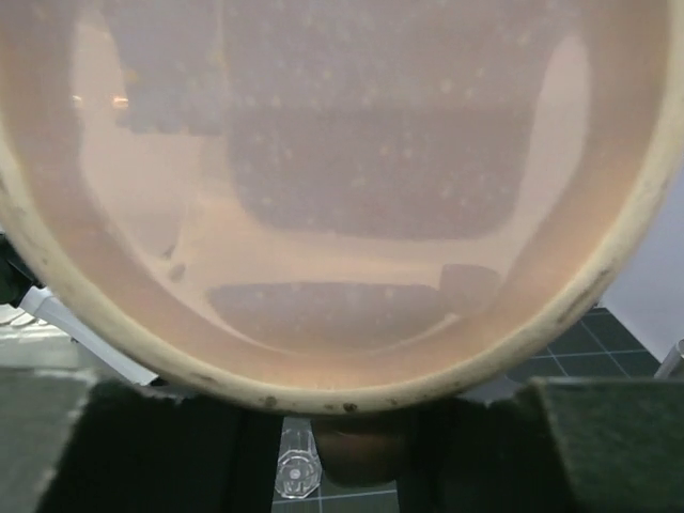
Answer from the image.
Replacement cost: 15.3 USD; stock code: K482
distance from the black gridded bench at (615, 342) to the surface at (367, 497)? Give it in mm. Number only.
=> 567
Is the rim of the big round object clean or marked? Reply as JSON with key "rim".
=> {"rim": "marked"}
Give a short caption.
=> Round, pale-rimmed object close to a gripper camera
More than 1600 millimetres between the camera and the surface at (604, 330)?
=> no
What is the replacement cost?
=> 15.3 USD
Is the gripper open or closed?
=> The gripper is partly open, with a gap between its dark fingers.
